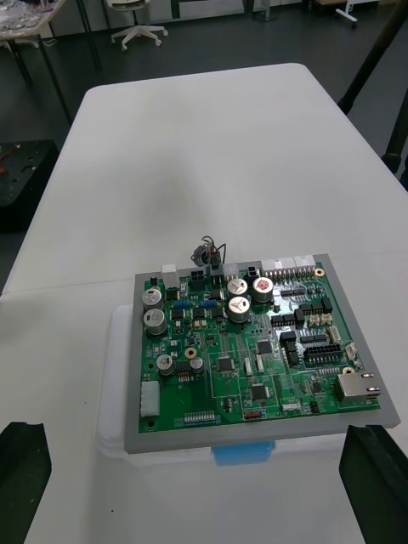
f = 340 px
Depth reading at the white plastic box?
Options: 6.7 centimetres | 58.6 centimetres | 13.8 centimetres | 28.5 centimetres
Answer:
28.5 centimetres
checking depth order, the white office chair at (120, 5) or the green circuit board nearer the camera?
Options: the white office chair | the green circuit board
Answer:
the green circuit board
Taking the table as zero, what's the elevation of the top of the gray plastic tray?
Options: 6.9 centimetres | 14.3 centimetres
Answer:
14.3 centimetres
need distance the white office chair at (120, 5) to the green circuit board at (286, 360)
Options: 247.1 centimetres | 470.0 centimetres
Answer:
470.0 centimetres
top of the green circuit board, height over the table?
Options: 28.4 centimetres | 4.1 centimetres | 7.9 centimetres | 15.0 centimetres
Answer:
15.0 centimetres
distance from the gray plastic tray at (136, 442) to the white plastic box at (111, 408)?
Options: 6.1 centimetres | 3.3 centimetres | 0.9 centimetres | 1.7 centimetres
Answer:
6.1 centimetres
